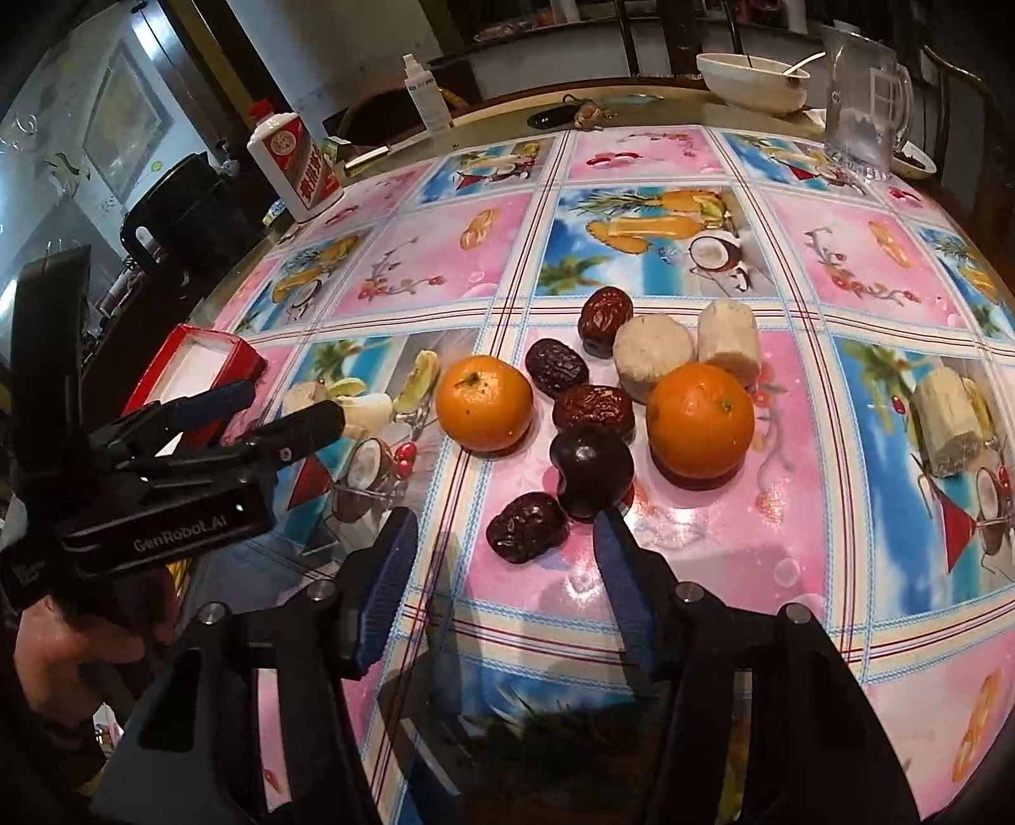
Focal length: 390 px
Does the wrinkled dark-red date exceed the width that fits between gripper fingers opened to 1 cm?

Yes

In camera-relative terms, what left/right, up/down and forward/back movement carries the dark plum @ (590, 467) to the position of the wrinkled dark-red date @ (527, 527)? [centimetres]

Left: 1.9 cm, down: 2.0 cm and forward: 0.6 cm

